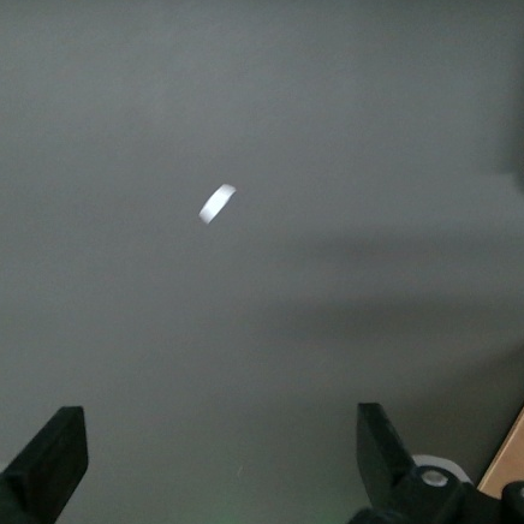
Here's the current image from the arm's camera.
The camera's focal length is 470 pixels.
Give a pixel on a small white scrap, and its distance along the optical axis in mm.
215,202, 542 millimetres
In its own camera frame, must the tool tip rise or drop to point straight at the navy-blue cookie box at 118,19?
Can't see any navy-blue cookie box
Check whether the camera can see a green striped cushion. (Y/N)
N
